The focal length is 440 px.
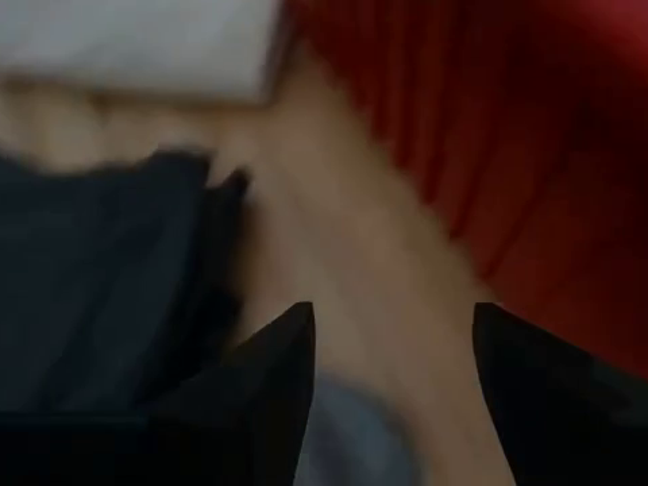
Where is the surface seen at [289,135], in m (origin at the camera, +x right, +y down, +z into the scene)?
(-0.029, -0.093, 0.383)

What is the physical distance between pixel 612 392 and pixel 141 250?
0.266m

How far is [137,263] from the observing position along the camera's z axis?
0.272 m

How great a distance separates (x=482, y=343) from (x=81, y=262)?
0.852 ft

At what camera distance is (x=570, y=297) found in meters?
0.189

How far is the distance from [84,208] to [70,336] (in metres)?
0.094

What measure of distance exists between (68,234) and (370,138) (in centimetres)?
23.4

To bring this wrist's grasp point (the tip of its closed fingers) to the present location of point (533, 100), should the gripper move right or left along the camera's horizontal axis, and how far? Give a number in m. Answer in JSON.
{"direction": "right", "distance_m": 0.052}

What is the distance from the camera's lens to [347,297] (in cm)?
31.5

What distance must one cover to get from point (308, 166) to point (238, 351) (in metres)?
0.301

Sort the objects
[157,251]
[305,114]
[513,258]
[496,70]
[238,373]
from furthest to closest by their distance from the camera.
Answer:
[305,114], [157,251], [513,258], [496,70], [238,373]

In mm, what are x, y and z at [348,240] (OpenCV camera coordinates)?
(20, -1, 334)

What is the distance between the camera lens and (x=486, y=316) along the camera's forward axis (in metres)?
0.095

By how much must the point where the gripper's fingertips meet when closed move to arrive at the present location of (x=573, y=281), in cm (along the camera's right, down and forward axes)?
(8.8, -0.2, 7.1)

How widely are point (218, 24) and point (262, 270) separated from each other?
23.7cm

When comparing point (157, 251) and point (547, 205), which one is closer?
point (547, 205)

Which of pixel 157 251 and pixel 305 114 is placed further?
pixel 305 114

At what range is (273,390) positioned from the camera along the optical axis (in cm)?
7.1

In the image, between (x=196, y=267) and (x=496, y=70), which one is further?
(x=196, y=267)

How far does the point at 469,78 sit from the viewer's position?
6.90 inches

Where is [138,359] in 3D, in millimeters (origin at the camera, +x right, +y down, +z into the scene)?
(-97, 61, 235)

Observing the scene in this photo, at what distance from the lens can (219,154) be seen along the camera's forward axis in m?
0.384

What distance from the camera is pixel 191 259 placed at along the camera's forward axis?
0.911ft

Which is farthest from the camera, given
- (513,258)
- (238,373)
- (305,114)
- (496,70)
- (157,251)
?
(305,114)

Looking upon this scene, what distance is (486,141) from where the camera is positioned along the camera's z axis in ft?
0.615

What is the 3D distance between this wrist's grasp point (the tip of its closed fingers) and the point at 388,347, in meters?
0.198

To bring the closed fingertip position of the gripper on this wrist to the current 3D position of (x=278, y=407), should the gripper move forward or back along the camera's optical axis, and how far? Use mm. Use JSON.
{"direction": "back", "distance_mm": 34}
